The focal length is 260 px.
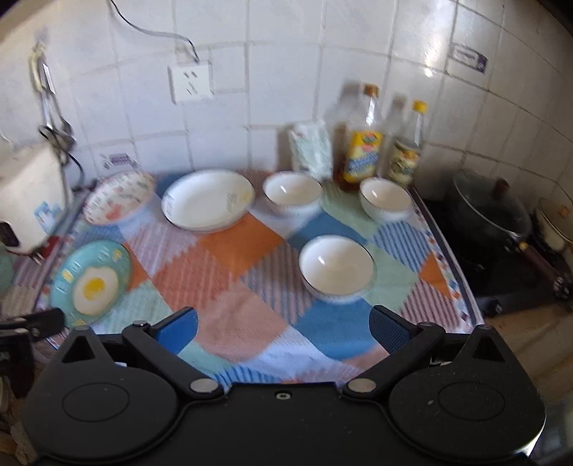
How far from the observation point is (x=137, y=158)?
0.604m

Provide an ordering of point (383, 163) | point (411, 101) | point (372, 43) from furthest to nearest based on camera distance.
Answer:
point (383, 163)
point (411, 101)
point (372, 43)

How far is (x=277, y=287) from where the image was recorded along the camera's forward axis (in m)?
0.442

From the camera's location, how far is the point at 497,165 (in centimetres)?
60.9

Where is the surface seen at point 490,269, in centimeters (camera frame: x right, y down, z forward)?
(54.2, 5.4, 53.6)

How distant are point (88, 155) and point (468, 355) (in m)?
0.842

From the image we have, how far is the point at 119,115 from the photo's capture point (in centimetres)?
50.4

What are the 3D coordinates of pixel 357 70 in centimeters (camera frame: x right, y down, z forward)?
(16.0, -38.1, 46.3)

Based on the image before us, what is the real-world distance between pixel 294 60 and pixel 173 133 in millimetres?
330

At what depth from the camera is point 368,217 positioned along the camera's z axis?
568 millimetres

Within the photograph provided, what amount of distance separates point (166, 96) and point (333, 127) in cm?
39.4

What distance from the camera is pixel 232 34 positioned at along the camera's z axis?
398 mm

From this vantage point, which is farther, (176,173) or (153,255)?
(176,173)

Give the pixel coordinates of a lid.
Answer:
[491, 215]

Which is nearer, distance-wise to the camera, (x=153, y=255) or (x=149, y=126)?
(x=153, y=255)

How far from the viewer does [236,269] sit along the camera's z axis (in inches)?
18.24

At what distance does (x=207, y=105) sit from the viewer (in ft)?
1.706

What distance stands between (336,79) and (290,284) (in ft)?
1.431
